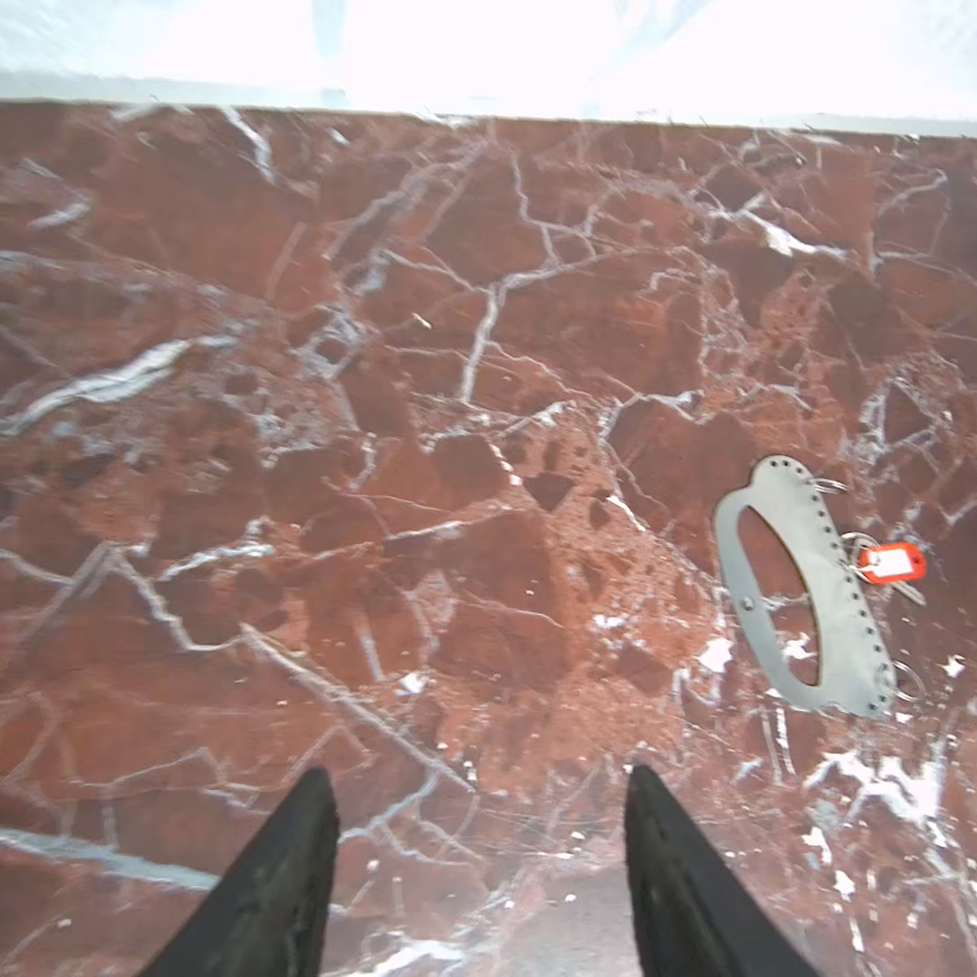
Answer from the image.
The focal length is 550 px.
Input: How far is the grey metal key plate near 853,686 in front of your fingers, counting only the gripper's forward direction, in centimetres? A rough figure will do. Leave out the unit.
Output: 18
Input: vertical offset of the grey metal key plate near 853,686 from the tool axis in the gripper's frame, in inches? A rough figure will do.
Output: down: 6
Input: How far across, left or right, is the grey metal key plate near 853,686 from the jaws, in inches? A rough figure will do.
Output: right: 9
